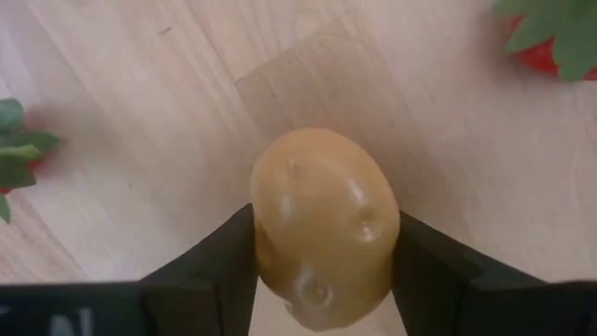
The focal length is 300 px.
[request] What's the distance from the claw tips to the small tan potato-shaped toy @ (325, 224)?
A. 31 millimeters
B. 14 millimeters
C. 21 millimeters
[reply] A
